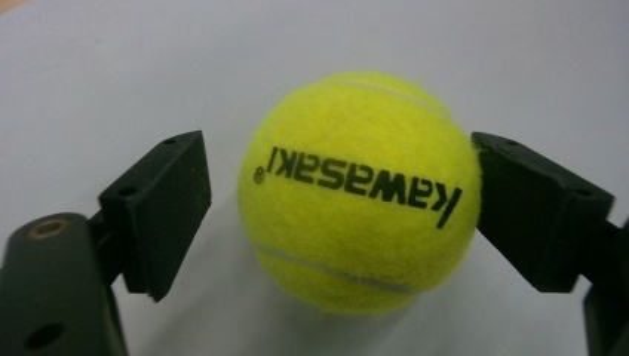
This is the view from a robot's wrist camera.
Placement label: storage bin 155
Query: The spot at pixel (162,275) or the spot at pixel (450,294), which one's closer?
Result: the spot at pixel (162,275)
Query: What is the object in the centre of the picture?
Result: A tennis ball.
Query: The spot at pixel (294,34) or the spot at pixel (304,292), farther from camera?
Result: the spot at pixel (294,34)
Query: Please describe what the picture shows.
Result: The picture shows a yellow-green tennis ball on a pale surface, positioned between the two black jaws of a gripper.
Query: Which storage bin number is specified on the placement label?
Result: The label specifies storage bin 155.
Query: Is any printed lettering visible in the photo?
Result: Yes, there is.
